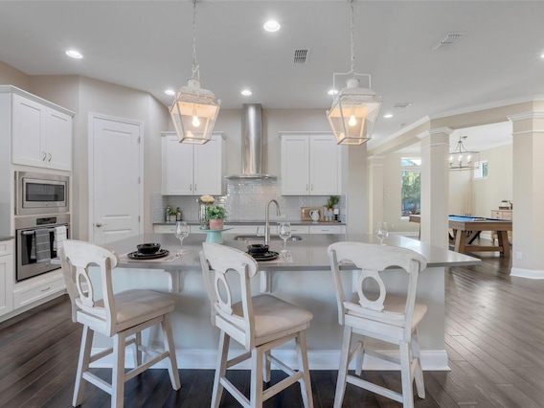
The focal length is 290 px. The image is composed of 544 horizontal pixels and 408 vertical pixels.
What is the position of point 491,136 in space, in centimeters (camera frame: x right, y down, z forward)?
(562, -172, 744)

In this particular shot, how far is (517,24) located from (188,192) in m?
4.47

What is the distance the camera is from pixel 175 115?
2.05 metres

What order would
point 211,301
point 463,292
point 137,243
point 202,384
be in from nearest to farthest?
1. point 211,301
2. point 202,384
3. point 137,243
4. point 463,292

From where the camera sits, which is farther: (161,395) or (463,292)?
(463,292)

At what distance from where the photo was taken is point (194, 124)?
6.85 ft

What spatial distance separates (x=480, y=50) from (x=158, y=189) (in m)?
4.60

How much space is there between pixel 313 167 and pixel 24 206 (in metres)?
3.81

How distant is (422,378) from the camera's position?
185 cm

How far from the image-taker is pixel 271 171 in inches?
205

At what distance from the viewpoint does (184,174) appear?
15.9 feet

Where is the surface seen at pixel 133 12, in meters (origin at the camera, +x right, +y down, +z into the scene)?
(-1.19, -1.65, 2.56)

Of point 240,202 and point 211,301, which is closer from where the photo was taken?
point 211,301

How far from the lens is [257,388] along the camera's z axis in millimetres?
1437

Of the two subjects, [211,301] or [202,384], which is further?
[202,384]

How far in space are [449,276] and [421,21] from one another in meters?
3.82

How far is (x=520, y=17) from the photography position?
8.39 ft

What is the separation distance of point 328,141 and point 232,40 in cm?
240

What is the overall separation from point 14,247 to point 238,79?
3186mm

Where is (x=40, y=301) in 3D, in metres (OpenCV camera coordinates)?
(-2.64, 1.11, 3.41)

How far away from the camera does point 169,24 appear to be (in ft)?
8.89

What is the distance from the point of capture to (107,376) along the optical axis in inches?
81.5

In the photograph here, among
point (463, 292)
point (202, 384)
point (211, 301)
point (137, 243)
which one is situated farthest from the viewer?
point (463, 292)
